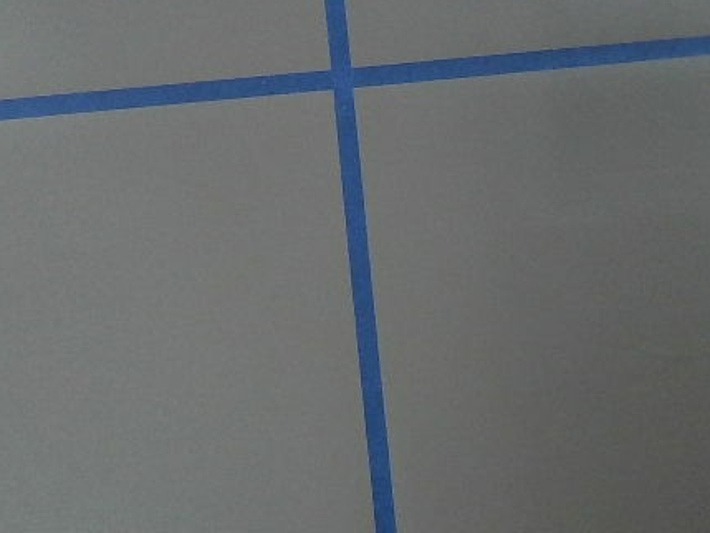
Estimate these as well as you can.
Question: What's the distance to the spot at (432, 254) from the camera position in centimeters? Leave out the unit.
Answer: 37.7

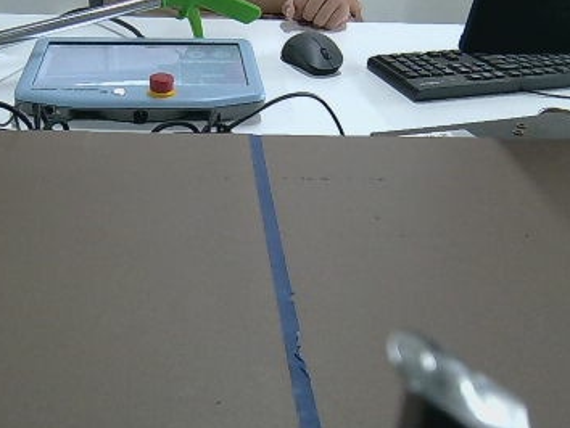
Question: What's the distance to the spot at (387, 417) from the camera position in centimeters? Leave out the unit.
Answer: 35.9

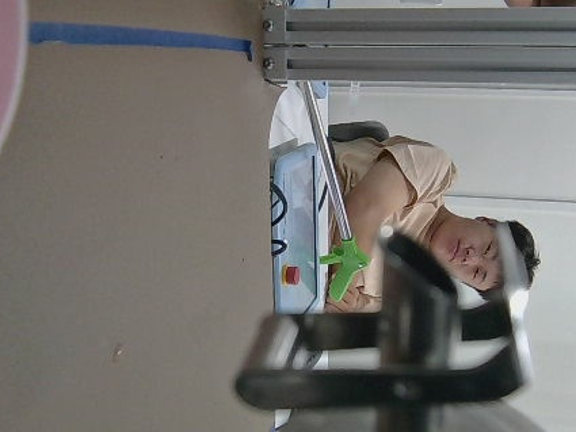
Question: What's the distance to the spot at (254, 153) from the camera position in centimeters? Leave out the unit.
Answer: 57.8

